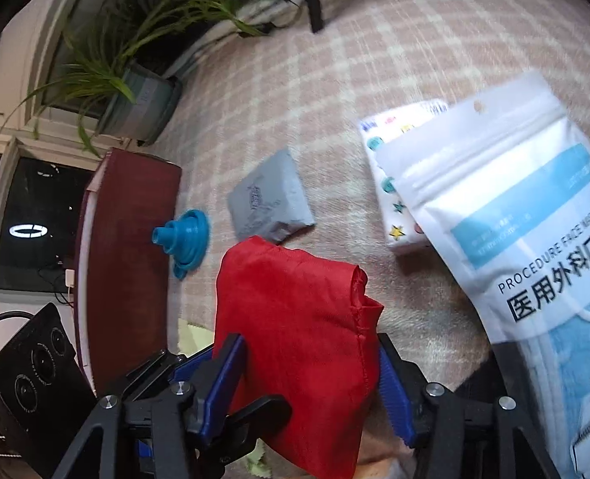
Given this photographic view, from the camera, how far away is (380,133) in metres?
0.122

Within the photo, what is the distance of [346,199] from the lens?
0.533 ft

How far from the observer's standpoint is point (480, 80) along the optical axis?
115 millimetres

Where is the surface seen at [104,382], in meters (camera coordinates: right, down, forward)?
(-0.211, 0.145, 0.192)

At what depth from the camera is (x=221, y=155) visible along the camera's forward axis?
255mm

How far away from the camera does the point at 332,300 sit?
0.095 metres

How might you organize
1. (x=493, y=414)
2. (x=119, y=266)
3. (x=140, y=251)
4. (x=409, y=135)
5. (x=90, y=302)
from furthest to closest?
(x=140, y=251) > (x=119, y=266) > (x=90, y=302) > (x=409, y=135) > (x=493, y=414)

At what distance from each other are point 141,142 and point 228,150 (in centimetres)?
30.0

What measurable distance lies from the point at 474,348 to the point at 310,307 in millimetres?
90

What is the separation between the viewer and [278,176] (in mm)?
193

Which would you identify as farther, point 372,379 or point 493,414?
point 372,379

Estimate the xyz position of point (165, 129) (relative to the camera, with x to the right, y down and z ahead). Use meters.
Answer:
(-0.223, -0.196, 0.382)

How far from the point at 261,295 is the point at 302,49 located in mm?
247

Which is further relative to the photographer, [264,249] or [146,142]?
[146,142]

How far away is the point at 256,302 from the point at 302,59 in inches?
9.16

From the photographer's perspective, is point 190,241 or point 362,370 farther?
point 190,241

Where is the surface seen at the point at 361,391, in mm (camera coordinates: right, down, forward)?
(26, 60, 88)

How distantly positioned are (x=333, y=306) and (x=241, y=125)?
21.9cm

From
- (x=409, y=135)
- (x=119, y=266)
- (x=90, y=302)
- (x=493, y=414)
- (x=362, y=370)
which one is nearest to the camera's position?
(x=493, y=414)

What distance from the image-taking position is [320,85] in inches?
7.59

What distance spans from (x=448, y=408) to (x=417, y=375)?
2.1 centimetres

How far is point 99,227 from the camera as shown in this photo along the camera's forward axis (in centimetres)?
21.4

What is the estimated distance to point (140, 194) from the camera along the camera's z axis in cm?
25.5
